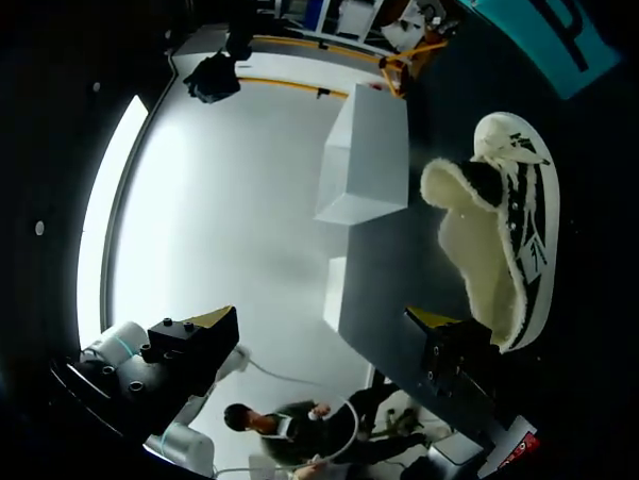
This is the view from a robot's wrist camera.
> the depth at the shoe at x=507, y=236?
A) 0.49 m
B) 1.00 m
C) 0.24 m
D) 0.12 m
D) 0.12 m
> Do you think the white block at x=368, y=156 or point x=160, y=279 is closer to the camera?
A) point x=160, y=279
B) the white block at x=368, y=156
B) the white block at x=368, y=156
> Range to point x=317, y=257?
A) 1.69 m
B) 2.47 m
A) 1.69 m
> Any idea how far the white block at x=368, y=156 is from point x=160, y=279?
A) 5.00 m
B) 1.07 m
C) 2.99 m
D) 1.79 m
D) 1.79 m
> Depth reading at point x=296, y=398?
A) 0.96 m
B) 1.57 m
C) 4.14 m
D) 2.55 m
B) 1.57 m
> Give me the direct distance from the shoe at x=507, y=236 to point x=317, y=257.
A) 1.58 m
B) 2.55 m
A) 1.58 m
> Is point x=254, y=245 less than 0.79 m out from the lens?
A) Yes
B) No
B) No
